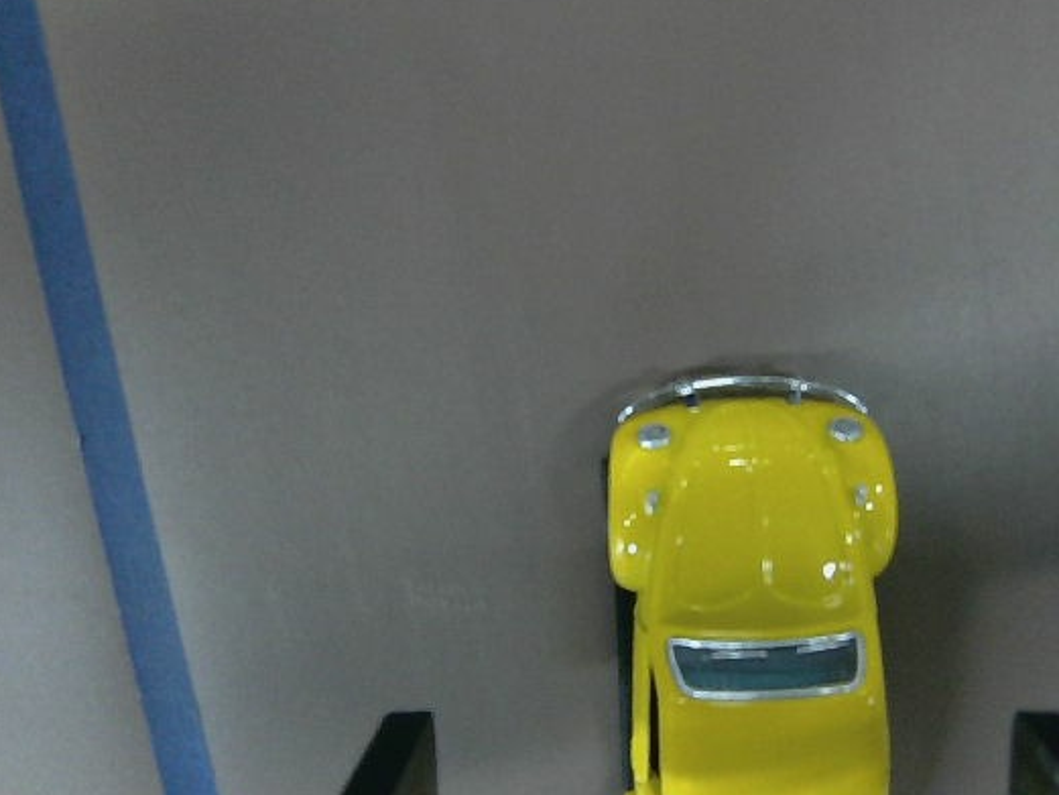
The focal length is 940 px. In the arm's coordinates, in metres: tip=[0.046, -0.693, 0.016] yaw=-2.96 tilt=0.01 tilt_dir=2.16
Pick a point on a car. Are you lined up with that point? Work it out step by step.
Car: at (749, 482)
Where the gripper would land: (716, 733)
Error right in the image ≈ 0.005 m
Error up in the image ≈ 0.045 m
Image right, in the arm's axes = (cos(yaw), sin(yaw)) = (cos(-2.96), sin(-2.96)) = (-0.984, -0.181)
Image up, in the arm's axes = (-sin(yaw), cos(yaw)) = (0.181, -0.984)
Move = error right · image right + error up · image up = 0.005 · (-0.984, -0.181) + 0.045 · (0.181, -0.984) = (0.003, -0.045) m
Goal = tip + move = (0.046, -0.693) + (0.003, -0.045) = (0.049, -0.738) m
Length of the move = √(0.003² + (-0.045)²) = 0.045 m
Lined up (within 0.02 m)? 0.045 ≥ 0.02, so no
